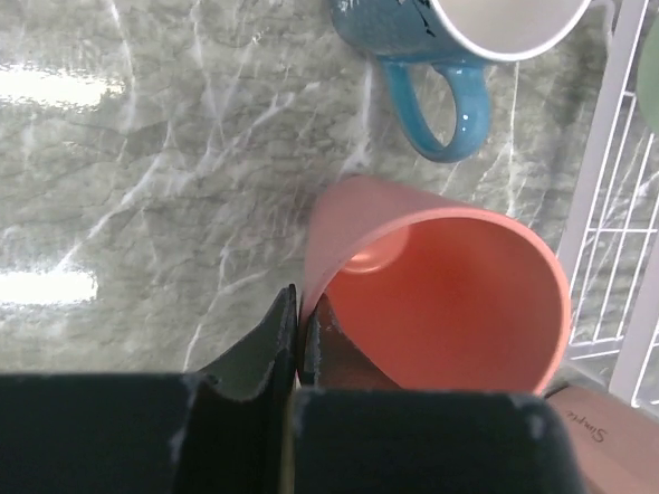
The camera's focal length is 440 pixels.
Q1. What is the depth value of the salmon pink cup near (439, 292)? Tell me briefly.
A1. Estimated at 20.6 cm.

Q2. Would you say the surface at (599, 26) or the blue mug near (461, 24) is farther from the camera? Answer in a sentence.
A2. The surface at (599, 26) is further.

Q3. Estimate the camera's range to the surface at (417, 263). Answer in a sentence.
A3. It's 22.9 cm away.

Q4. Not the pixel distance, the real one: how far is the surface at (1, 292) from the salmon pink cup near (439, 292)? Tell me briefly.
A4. approx 20.7 cm

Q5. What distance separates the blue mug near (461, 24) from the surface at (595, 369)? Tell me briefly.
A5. roughly 38.1 cm

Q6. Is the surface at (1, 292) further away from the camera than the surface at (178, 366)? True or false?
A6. False

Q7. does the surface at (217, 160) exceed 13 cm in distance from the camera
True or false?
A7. True

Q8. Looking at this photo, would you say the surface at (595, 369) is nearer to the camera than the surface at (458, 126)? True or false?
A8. False

